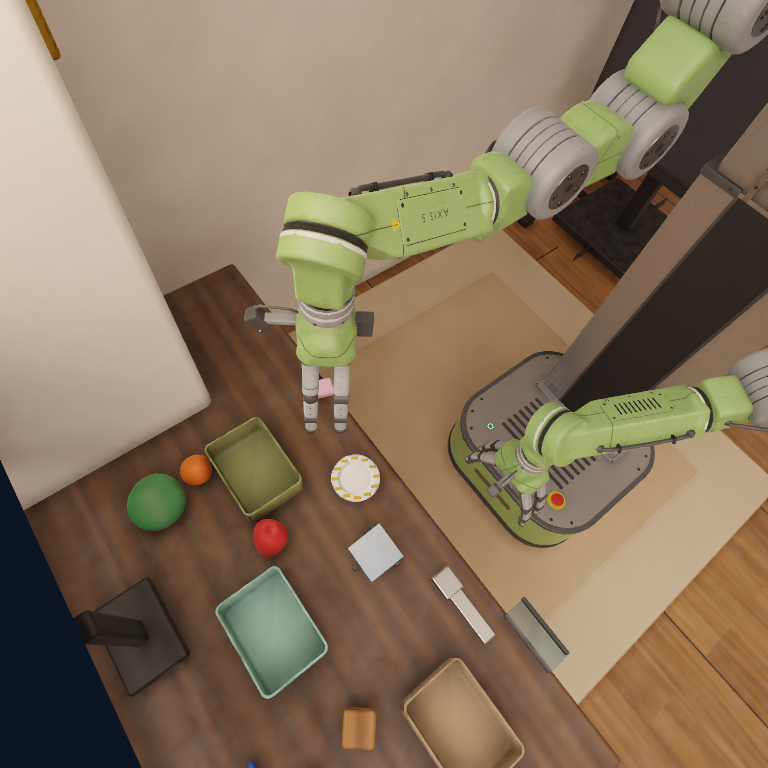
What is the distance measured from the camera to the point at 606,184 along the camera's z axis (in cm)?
222.5

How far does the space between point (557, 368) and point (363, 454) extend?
2.494ft

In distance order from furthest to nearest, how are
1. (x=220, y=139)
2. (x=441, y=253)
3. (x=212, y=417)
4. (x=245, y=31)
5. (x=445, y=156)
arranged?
(x=441, y=253), (x=445, y=156), (x=220, y=139), (x=245, y=31), (x=212, y=417)

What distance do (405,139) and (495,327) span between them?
723mm

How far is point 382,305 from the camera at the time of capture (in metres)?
1.885

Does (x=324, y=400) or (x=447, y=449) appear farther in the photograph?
(x=447, y=449)

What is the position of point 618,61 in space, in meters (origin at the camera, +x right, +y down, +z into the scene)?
(0.693, -0.953, 1.509)

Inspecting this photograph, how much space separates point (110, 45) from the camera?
2.823 ft

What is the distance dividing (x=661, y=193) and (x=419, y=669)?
7.943 feet

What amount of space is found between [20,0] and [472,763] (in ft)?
2.824

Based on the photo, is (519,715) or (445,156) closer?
(519,715)

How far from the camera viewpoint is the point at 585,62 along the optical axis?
177.8 cm

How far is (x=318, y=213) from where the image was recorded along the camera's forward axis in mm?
427

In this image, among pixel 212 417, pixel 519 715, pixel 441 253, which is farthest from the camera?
pixel 441 253

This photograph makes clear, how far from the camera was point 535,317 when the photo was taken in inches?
75.36

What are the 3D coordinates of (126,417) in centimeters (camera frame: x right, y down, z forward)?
(-36.6, 4.8, 72.5)

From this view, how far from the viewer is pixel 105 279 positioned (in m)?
0.527

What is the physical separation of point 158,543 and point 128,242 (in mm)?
437

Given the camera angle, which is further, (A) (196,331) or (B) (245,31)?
(B) (245,31)

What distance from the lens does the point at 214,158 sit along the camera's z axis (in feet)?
3.763

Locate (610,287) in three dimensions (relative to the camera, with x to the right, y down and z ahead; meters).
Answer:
(0.909, -0.387, 2.050)

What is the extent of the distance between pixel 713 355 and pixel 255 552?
0.903 meters

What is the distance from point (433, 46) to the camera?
4.262ft
